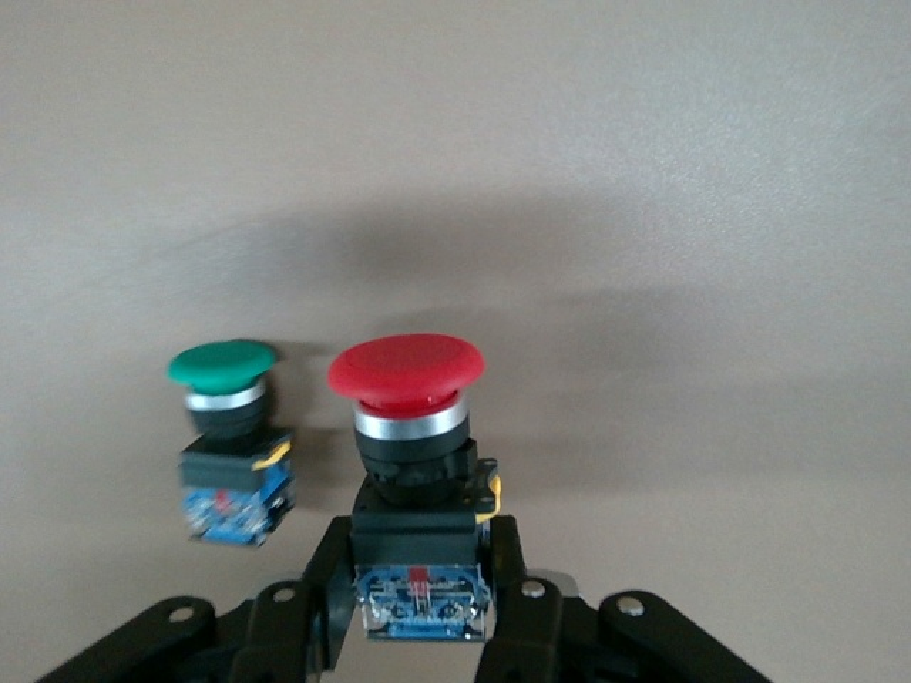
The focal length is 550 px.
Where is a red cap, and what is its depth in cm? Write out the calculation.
Location: (403, 376)
Opposite edges: (329, 382), (481, 371)
Span in pixels = sqrt((481 - 329)**2 + (382 - 371)**2) = 152 px
Physical span ~ 4.1 cm
Distance = focal length * physical span / span in pixels = 550 * 4.1 / 152 = 14.8 cm
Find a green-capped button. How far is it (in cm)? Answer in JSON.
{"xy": [217, 369], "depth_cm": 20.8}
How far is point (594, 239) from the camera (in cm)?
19.9
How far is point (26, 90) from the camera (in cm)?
22.1
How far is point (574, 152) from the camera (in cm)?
19.3
